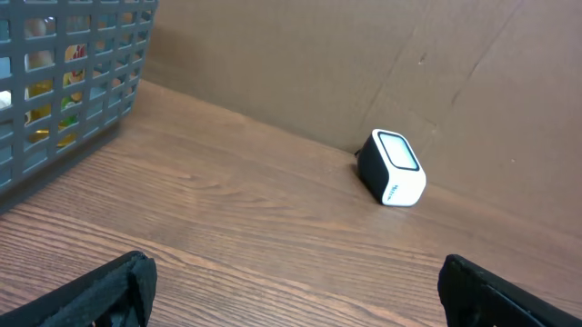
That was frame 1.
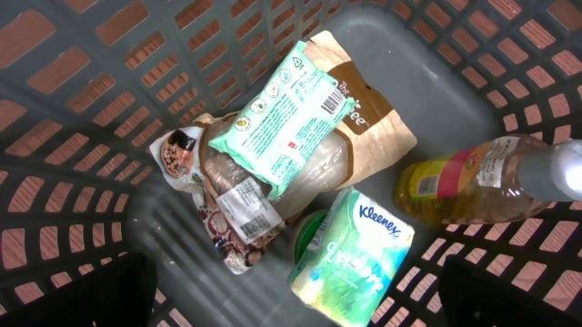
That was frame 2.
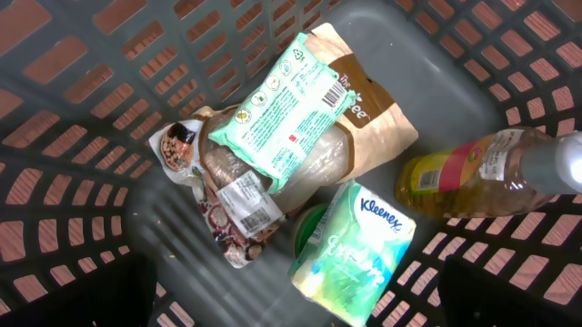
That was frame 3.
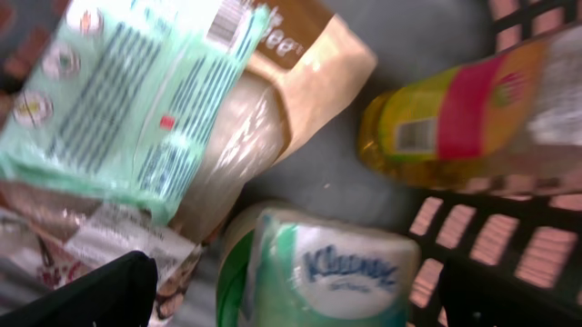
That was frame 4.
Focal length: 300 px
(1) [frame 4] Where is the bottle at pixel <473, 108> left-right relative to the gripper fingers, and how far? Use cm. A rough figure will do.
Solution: right by 7 cm
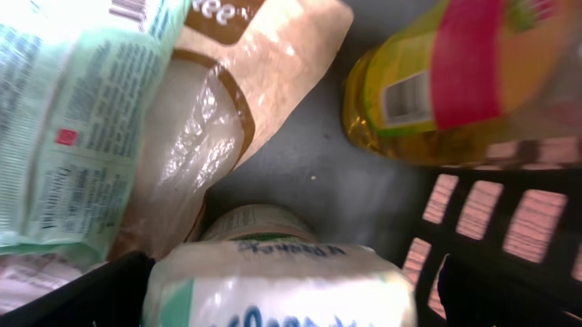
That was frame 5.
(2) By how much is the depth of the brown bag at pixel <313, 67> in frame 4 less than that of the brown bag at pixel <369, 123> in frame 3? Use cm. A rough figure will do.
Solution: 11 cm
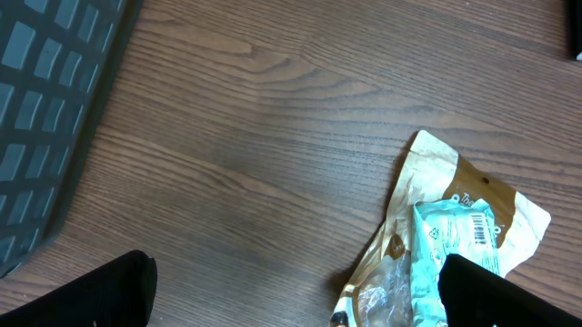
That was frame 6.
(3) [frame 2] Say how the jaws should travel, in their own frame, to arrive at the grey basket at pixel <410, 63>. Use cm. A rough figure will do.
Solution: right by 13 cm, up by 3 cm, forward by 27 cm
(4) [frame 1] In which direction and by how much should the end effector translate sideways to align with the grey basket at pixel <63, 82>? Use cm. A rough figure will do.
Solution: left by 19 cm
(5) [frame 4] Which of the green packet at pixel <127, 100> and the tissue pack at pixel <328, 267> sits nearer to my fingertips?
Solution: the tissue pack
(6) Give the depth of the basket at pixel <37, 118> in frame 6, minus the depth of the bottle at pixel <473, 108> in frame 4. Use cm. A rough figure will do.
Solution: 9 cm
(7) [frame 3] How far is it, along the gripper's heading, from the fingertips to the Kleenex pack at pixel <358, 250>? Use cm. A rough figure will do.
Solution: ~6 cm
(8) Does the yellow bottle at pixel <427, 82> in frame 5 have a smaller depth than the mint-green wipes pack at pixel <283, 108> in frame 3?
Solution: yes
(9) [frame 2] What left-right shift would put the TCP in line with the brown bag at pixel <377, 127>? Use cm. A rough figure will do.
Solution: right by 9 cm
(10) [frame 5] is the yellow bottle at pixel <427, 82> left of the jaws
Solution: no
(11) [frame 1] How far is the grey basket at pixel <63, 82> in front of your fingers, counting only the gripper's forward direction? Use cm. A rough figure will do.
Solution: ~17 cm
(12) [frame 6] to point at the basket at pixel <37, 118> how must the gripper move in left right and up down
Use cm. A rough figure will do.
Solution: left by 17 cm, up by 1 cm
